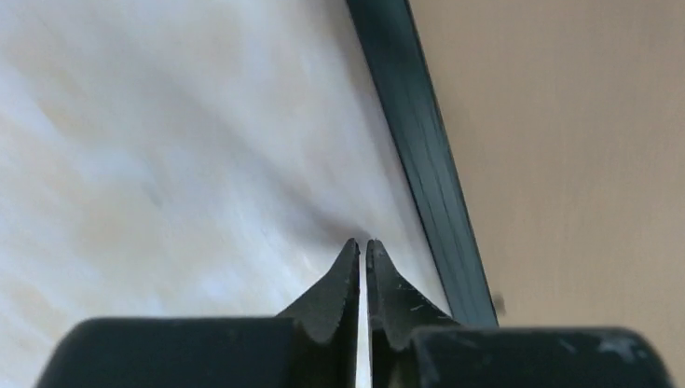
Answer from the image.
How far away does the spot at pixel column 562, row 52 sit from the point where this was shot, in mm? About 124 mm.
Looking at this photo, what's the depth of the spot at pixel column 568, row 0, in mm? It's roughly 119 mm from the lens.
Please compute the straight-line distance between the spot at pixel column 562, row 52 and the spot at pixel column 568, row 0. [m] About 0.015 m, straight-line.
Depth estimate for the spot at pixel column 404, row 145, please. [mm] That's 133 mm.
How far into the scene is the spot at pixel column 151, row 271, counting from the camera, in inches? It's 6.2 in away.
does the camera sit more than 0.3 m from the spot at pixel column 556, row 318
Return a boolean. false
